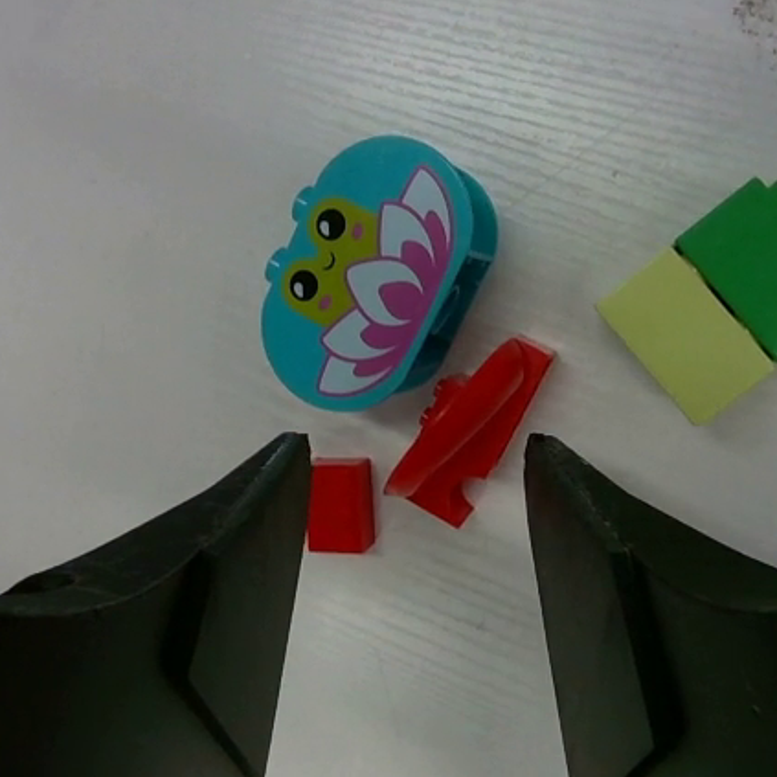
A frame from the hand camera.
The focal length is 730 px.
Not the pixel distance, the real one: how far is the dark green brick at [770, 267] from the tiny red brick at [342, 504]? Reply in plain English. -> Roughly 11.6 cm in a straight line.
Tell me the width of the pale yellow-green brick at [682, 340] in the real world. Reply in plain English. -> I'd estimate 1.9 cm.
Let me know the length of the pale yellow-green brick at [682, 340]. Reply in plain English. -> I'd guess 3.1 cm.
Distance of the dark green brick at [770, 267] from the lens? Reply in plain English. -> Around 13.6 cm.
